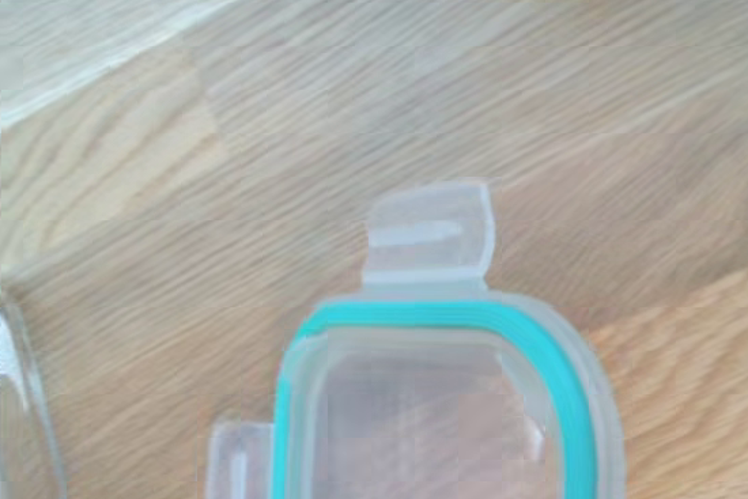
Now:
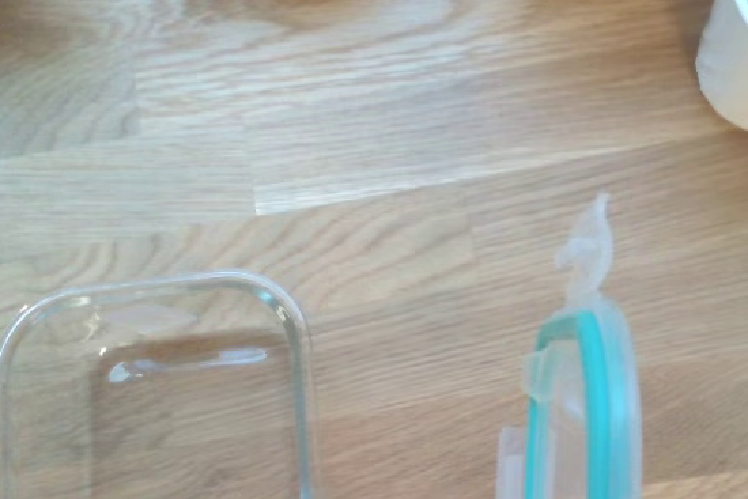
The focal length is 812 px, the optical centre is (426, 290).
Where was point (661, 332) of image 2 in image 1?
[478, 154]
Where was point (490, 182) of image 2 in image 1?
[218, 22]
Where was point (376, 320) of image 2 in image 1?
[112, 245]
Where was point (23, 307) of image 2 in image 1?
out of view
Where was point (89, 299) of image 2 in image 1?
out of view
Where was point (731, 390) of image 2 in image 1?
[591, 208]
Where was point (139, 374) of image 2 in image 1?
out of view
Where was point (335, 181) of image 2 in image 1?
[34, 82]
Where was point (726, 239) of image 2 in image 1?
out of view
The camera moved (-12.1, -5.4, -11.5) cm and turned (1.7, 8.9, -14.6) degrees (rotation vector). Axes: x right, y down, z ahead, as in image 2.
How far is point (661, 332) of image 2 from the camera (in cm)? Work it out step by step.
Match in image 1: (478, 154)
Lens distortion: small
Corrected for the turn = (478, 154) rotated by (-1.7, -8.9, 14.6) degrees = (382, 180)
Parallax in x = 382 - 661 = -279 px
Pixels from centre = 382 - 426 = -44 px
Depth = (focal length * move right - pixels from centre * move ahead) / parallax = (812 * (-12.1) - (-44) * (-11.5)) / (-279) = (-9825.2 - 506) / (-279) = -10331.2 / (-279) = 37.0 cm
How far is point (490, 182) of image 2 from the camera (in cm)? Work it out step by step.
Match in image 1: (218, 22)
Lens distortion: small
Corrected for the turn = (218, 22) rotated by (-1.7, -8.9, 14.6) degrees = (157, -25)
Parallax in x = 157 - 490 = -333 px
Pixels from centre = 157 - 426 = -269 px
Depth = (focal length * move right - pixels from centre * move ahead) / parallax = (812 * (-12.1) - (-269) * (-11.5)) / (-333) = (-9825.2 - 3093.5) / (-333) = -12918.7 / (-333) = 38.8 cm
